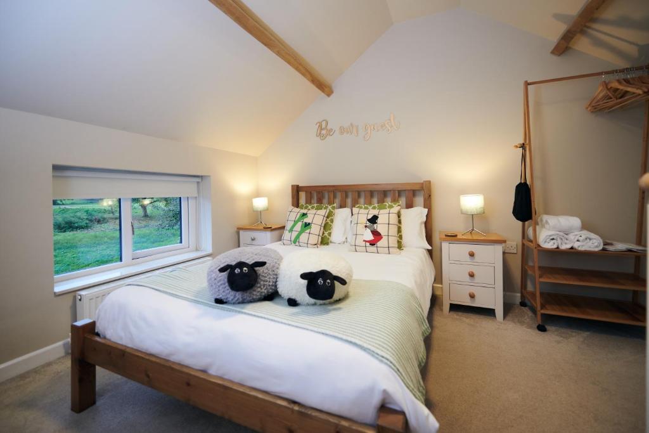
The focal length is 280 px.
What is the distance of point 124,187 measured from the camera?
7.68 ft

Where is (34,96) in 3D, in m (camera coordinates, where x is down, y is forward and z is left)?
(-0.70, 1.67, 1.70)

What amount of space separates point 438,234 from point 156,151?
8.93ft

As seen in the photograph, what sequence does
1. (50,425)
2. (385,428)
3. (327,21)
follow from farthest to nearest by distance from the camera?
(327,21) → (50,425) → (385,428)

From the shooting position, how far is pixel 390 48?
2947 millimetres

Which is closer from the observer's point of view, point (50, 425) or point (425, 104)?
point (50, 425)

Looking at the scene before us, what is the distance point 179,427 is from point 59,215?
1768 millimetres

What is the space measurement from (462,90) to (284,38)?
1690 mm

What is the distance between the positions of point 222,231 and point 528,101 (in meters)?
3.20

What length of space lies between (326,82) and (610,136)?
2.55 metres

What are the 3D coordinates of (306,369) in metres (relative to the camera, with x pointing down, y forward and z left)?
(0.49, 0.91, 0.06)

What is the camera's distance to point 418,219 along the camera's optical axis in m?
2.61

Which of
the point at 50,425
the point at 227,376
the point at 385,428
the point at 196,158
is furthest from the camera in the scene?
the point at 196,158

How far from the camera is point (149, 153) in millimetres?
2400

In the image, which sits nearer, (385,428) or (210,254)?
(385,428)

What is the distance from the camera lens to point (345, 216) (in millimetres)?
2861

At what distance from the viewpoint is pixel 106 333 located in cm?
138

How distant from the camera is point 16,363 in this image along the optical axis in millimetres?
1685

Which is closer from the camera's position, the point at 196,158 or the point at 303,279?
the point at 303,279

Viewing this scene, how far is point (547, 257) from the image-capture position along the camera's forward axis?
252 cm

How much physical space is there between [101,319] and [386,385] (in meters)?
1.42

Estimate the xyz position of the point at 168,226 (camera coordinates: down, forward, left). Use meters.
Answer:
(0.10, 2.91, 1.59)

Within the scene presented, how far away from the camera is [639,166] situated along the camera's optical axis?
7.23 feet
